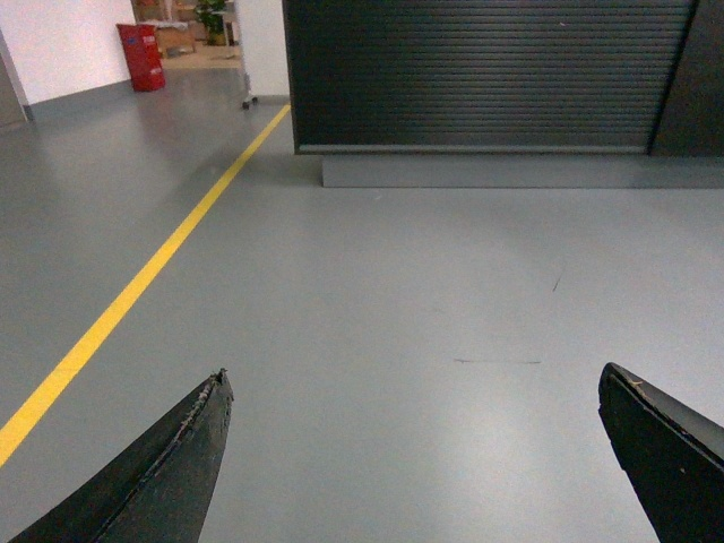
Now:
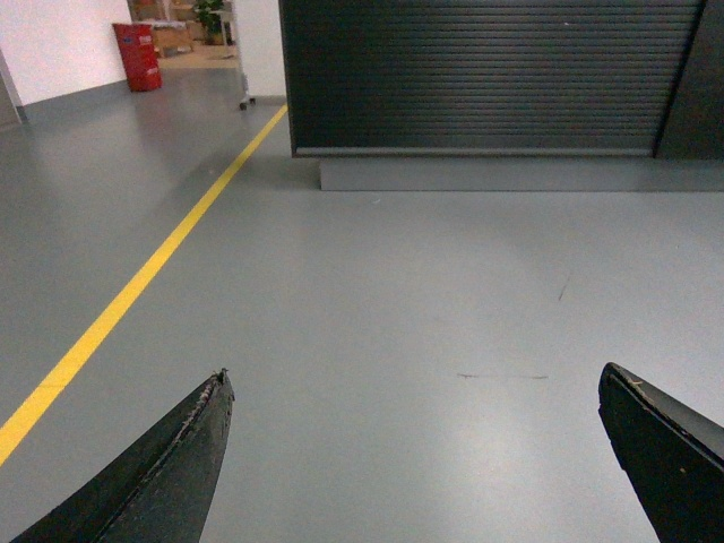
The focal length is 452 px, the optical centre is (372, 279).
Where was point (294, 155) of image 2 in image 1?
[297, 152]
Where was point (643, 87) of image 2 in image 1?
[638, 85]
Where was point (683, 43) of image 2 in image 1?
[676, 43]
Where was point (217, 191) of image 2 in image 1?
[221, 188]
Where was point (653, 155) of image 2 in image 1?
[647, 153]
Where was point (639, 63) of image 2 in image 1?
[635, 62]
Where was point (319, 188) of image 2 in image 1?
[321, 185]
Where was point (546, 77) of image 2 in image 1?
[544, 76]
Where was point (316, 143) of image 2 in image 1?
[318, 140]
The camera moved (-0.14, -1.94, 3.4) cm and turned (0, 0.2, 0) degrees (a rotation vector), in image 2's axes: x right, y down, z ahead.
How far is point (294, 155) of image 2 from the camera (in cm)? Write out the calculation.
Same point in image 1: (297, 152)
Lens distortion: small
With the camera's turn undone = (297, 152) rotated by (0, -0.2, 0) degrees = (295, 152)
Shift in y = 152 − 155 = -3 px, too small to triangulate
Depth ≈ 164.1 cm
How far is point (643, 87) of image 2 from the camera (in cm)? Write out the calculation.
Same point in image 1: (638, 85)
Lens distortion: small
With the camera's turn undone = (638, 85) rotated by (0, -0.2, 0) degrees = (636, 85)
Shift in x = 636 − 643 = -7 px, too small to triangulate
Depth ≈ 152.6 cm
